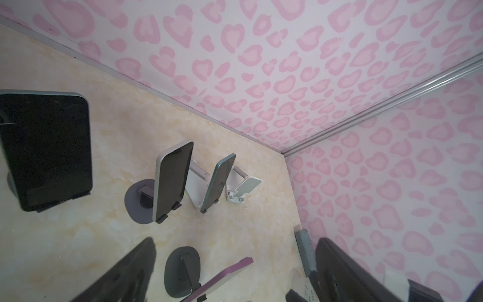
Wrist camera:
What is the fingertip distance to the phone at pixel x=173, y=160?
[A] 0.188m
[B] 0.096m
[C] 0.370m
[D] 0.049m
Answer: A
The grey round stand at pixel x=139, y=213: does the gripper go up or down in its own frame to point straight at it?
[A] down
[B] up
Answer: A
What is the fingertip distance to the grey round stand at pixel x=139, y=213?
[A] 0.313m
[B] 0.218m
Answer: A
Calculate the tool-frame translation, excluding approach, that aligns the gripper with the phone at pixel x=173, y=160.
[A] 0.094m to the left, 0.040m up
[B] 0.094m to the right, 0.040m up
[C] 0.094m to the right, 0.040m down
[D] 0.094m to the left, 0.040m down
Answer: D
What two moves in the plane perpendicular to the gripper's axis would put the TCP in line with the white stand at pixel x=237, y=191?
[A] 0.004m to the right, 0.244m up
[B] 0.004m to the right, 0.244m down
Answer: B
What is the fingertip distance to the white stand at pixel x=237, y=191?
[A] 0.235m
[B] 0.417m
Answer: B
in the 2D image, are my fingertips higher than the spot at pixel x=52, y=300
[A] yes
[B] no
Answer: A
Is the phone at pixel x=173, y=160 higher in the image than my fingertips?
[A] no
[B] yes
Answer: B
